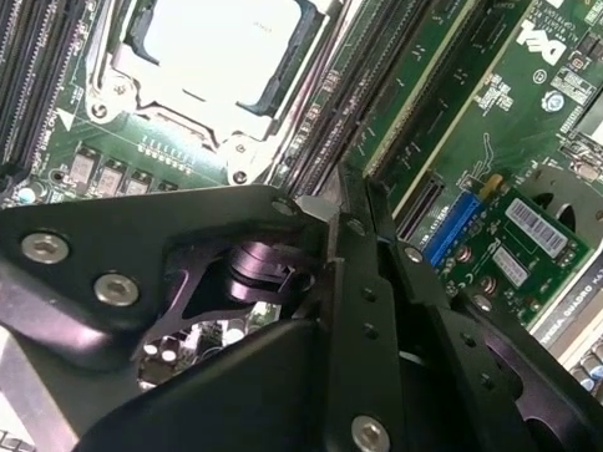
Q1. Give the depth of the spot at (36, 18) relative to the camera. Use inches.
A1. 6.5 in

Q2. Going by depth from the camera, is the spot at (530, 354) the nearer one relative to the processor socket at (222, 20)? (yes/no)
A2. yes

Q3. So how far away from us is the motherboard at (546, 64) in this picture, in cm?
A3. 18.0 cm

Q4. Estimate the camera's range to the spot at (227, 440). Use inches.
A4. 2.5 in

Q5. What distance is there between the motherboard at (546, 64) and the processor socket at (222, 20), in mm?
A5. 119 mm

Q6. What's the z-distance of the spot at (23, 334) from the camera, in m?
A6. 0.071 m

